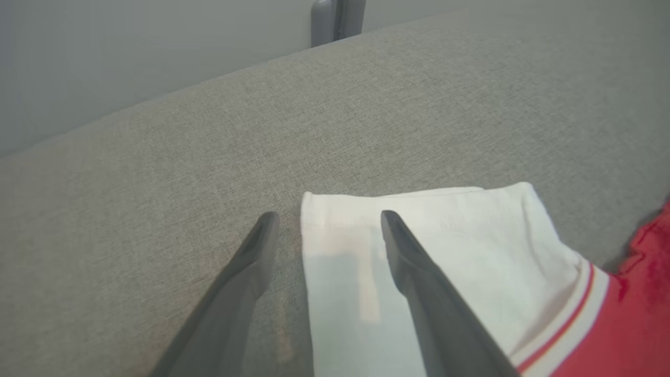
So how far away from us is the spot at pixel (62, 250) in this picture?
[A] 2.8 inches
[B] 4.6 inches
B
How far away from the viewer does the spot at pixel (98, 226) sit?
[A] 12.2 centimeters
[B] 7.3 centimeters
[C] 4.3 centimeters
A
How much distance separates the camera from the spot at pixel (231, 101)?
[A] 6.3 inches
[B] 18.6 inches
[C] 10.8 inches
A
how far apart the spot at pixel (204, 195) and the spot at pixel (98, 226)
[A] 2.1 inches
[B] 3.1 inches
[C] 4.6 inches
A
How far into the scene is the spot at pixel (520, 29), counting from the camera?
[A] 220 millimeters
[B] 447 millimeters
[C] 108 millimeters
A
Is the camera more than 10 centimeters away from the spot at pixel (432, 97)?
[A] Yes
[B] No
A
